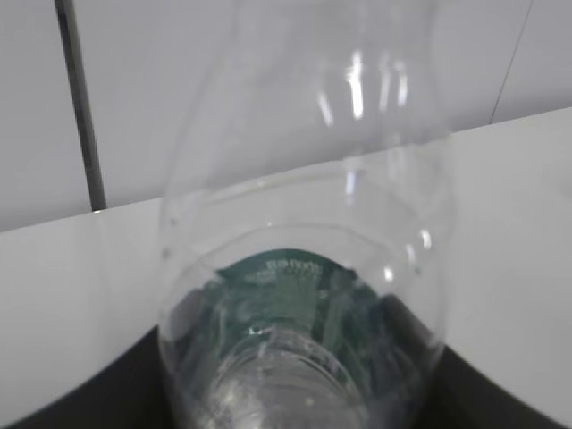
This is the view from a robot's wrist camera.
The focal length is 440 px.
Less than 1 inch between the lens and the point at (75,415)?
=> No.
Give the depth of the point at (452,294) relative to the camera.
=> 9.3 inches, roughly.
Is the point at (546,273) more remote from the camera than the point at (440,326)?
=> Yes.
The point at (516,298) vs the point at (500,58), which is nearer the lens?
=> Looks like the point at (516,298).
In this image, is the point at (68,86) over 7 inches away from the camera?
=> Yes.
